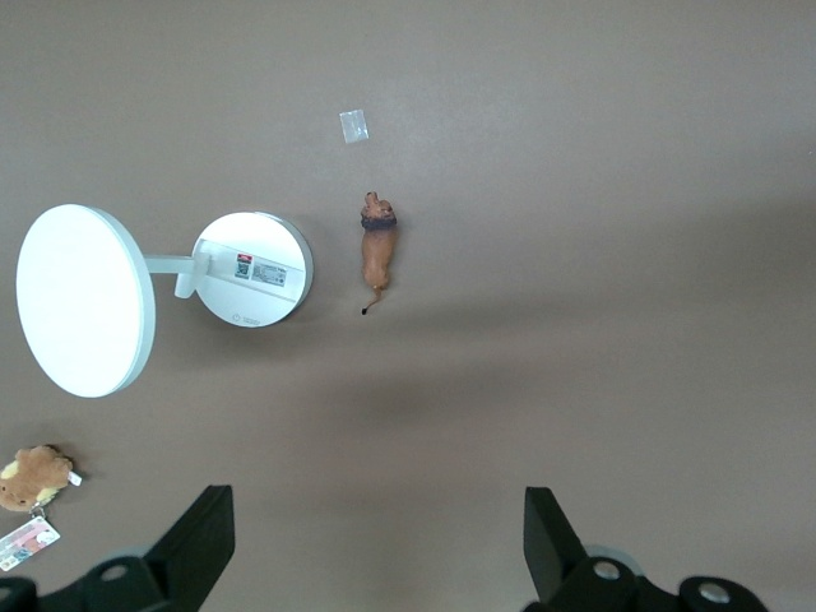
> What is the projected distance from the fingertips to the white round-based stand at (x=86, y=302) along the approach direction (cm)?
13.3 centimetres
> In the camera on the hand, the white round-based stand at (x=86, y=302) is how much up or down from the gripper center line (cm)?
up: 5.6 centimetres
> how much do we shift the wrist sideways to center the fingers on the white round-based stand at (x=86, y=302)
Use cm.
left: 18.4 centimetres
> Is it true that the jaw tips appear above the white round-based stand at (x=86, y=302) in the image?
no
